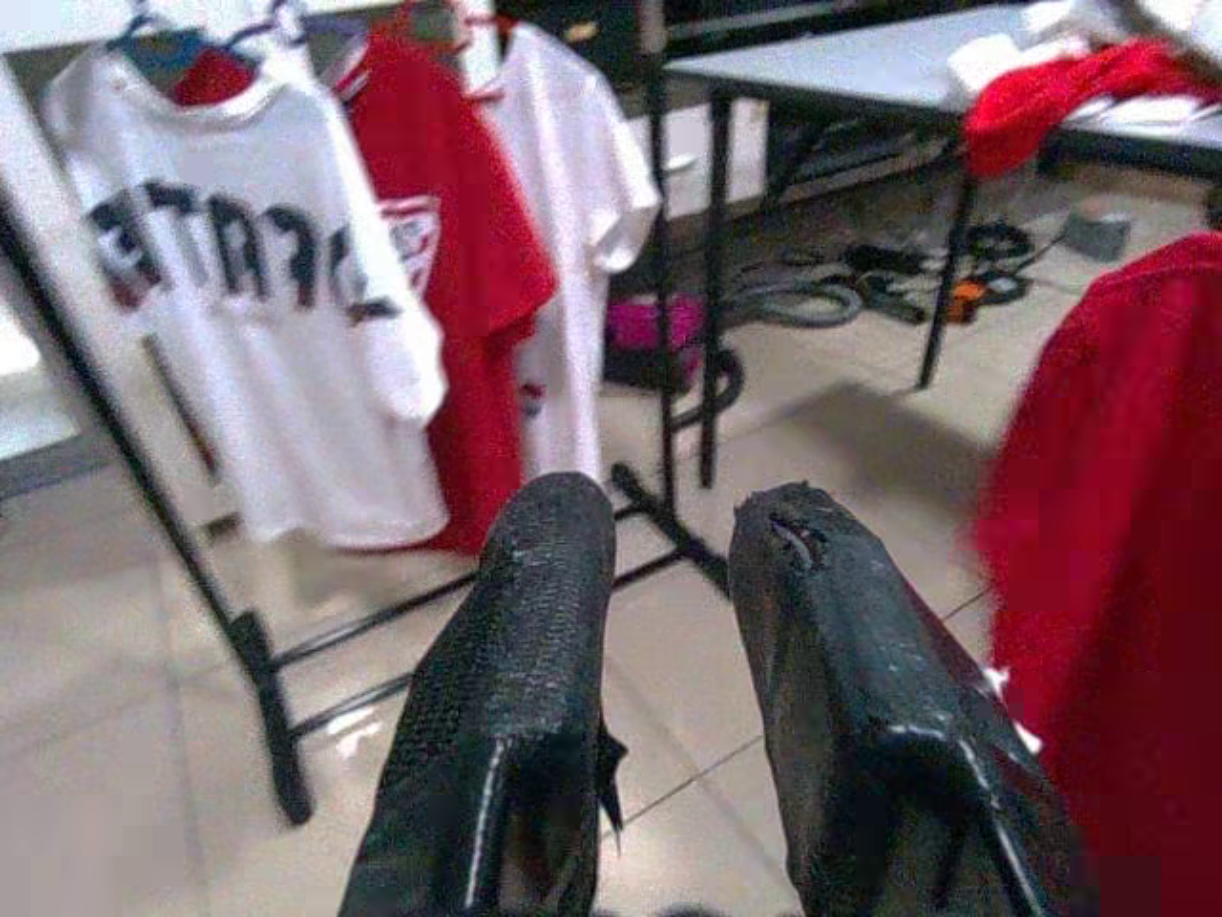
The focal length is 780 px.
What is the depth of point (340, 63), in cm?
66.6
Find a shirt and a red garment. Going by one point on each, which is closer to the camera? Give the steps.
Shirt: pixel (249, 249), depth ≈ 70.8 cm
Red garment: pixel (1024, 104), depth ≈ 63.2 cm
Compare the depths: 63.2 < 70.8
Closer to the camera: red garment
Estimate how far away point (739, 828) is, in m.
0.87
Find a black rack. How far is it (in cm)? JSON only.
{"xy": [291, 774], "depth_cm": 93.4}
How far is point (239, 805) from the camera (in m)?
0.93
